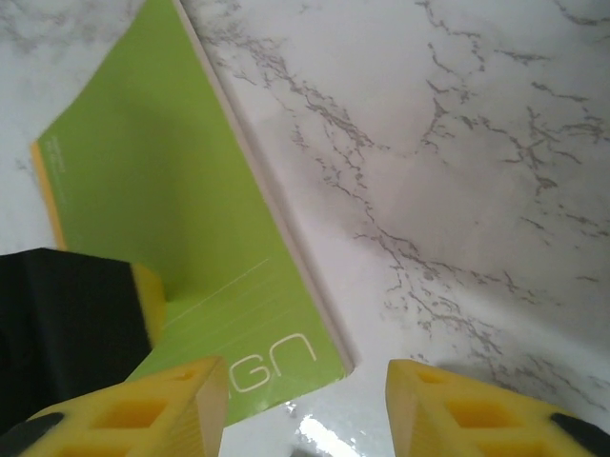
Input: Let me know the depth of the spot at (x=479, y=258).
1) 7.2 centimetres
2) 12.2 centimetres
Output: 2
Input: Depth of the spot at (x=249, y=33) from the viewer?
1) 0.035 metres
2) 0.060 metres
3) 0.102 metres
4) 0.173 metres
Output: 4
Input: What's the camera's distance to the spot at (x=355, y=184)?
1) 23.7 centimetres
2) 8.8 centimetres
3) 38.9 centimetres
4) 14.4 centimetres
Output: 4
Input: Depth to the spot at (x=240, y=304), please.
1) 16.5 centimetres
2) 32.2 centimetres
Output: 1
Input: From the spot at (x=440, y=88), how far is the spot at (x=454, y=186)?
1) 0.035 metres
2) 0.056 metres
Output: 1
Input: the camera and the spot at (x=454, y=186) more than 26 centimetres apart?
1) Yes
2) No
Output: 2
